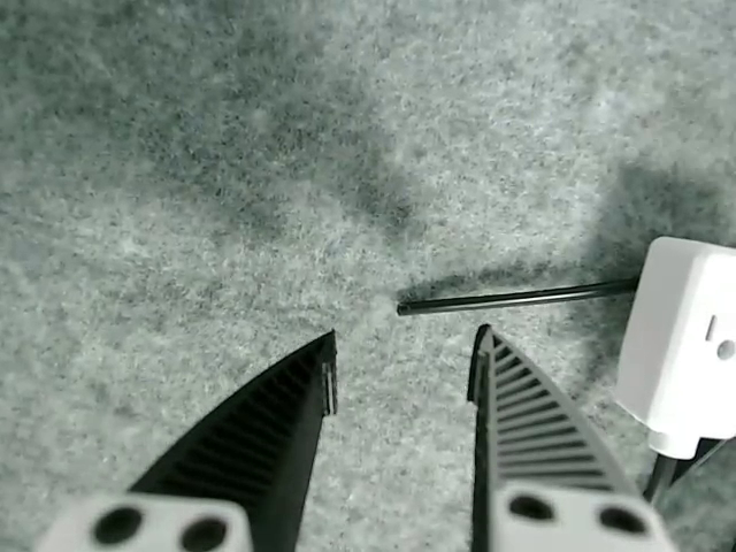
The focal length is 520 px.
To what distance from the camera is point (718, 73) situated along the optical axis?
0.13 metres

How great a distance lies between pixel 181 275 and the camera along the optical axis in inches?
5.79

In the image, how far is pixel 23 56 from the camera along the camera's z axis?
12.8 centimetres

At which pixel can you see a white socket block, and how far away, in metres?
(684, 339), 0.128 metres

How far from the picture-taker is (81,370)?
0.15m

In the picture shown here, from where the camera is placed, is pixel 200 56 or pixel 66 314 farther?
pixel 66 314

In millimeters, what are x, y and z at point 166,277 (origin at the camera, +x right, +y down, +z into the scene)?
(-57, 1, 147)

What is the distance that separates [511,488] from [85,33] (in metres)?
0.14

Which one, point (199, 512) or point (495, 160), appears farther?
point (495, 160)

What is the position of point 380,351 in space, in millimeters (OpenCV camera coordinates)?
(4, 23, 156)

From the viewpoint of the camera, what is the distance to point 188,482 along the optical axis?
82 millimetres

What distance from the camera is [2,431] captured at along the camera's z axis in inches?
6.42

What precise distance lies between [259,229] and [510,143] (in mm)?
71

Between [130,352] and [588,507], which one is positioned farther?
[130,352]

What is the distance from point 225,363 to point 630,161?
0.13 meters

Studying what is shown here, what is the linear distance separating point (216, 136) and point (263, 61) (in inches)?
0.88

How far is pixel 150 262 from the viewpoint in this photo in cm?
14.6

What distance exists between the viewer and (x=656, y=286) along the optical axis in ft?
0.45
